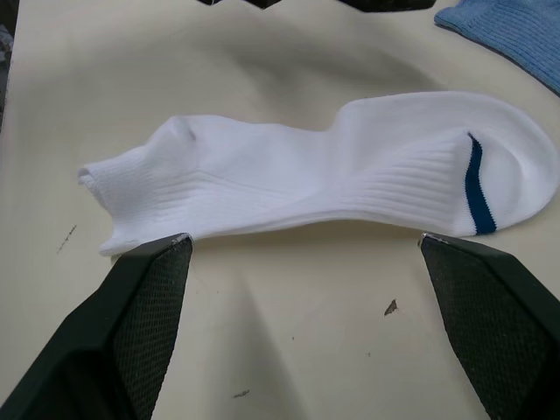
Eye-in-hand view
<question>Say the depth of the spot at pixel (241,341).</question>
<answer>12.7 centimetres</answer>
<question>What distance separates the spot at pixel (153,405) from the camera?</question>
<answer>7.2 centimetres</answer>
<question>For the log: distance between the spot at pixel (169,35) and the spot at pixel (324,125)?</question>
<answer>17.1 centimetres</answer>
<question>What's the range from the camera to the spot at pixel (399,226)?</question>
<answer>14.2 centimetres</answer>
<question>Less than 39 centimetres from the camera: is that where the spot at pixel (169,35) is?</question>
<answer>yes</answer>
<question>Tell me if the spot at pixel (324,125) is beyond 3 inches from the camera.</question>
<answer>yes</answer>
